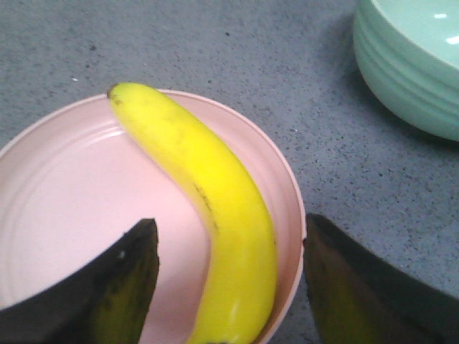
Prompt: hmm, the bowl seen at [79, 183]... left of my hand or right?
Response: left

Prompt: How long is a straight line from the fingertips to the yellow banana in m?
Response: 0.057

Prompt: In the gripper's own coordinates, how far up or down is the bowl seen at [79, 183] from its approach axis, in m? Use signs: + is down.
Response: 0.026

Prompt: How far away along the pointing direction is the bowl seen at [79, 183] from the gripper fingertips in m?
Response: 0.118

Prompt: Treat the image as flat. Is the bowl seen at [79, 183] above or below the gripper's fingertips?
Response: above

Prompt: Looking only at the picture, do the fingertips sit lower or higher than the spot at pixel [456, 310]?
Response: higher

